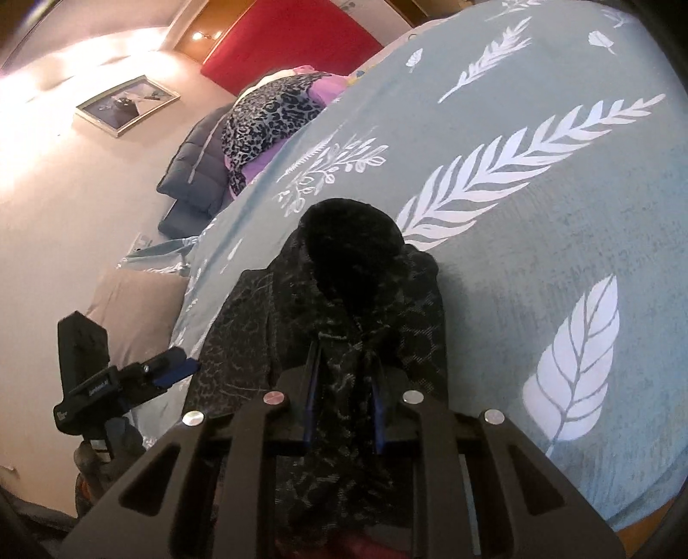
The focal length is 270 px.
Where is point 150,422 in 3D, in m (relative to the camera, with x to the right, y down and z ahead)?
(-0.455, 0.337, 0.452)

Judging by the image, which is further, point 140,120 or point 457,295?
point 140,120

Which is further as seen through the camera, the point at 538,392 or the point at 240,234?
the point at 240,234

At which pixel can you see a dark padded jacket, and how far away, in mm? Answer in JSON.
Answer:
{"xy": [194, 172], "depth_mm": 1325}

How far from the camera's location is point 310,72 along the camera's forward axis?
1.56 meters

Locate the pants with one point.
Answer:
(344,293)

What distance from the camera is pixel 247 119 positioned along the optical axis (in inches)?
40.42

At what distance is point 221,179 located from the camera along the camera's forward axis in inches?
58.70

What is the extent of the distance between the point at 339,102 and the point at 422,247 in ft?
1.89

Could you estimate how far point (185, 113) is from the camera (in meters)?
1.88

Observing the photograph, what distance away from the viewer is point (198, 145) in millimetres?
1471

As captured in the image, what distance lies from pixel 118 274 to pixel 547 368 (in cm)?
113.1

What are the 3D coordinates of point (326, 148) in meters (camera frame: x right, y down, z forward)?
(-0.028, -0.277, 0.505)

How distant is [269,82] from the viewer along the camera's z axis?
3.839 feet

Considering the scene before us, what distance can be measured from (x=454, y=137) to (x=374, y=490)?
29.3cm

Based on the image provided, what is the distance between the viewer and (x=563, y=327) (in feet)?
0.28

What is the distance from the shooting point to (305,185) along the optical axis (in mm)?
480

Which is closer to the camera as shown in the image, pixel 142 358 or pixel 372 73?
pixel 372 73

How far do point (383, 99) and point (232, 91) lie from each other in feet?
11.39
